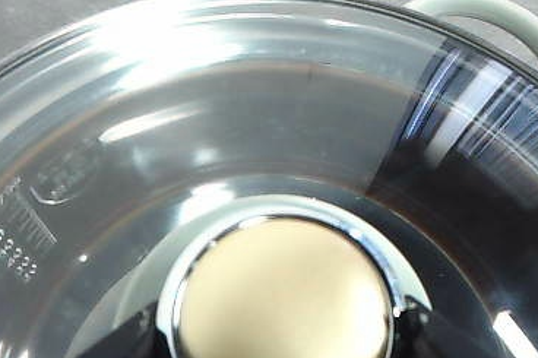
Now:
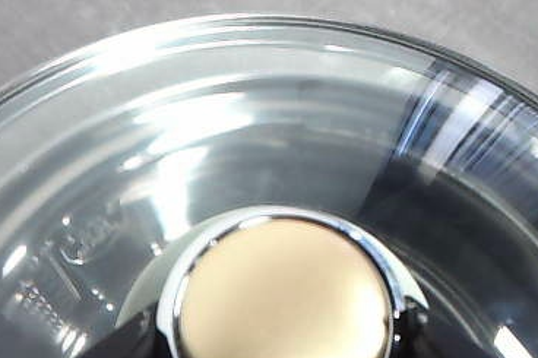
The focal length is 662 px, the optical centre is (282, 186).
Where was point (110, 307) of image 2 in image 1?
[81, 262]
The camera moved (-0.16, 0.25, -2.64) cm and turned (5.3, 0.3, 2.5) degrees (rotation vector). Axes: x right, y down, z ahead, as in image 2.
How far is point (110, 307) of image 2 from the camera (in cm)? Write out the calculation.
Match in image 1: (81, 262)
Lens distortion: small
Without the rotation = (81, 262) rotated by (-5.3, -0.3, -2.5) degrees = (79, 334)
Parallax in x = 79 - 110 = -31 px
Pixels from centre = 79 - 282 = -203 px
Depth = (focal length × move right - pixels from centre × move ahead) / parallax = (662 × (-0.16) - (-203) × (-2.64)) / (-31) = (-105.92 - 535.92) / (-31) = -641.84 / (-31) = 20.7 cm
